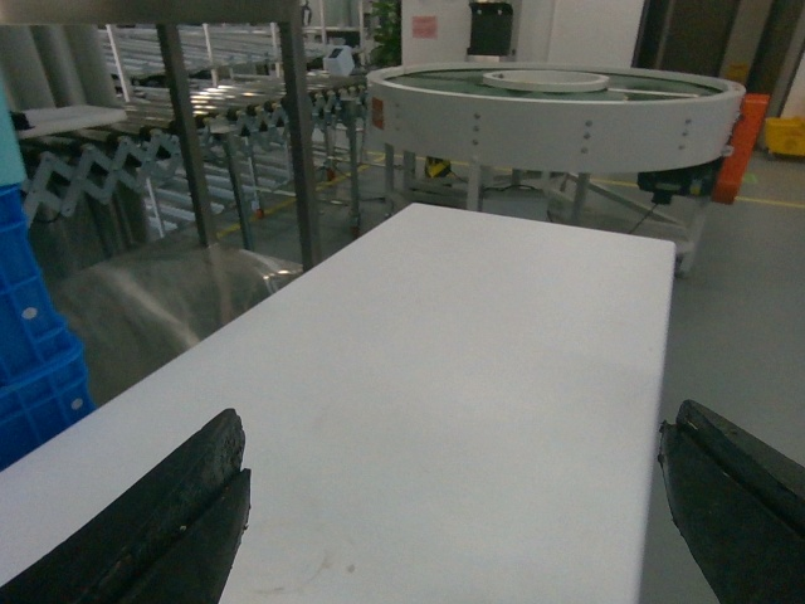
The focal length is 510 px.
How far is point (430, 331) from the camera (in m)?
0.633
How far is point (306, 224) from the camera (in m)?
1.286
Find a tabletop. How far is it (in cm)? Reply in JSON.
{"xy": [479, 365], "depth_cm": 56.9}
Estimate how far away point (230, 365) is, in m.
0.563
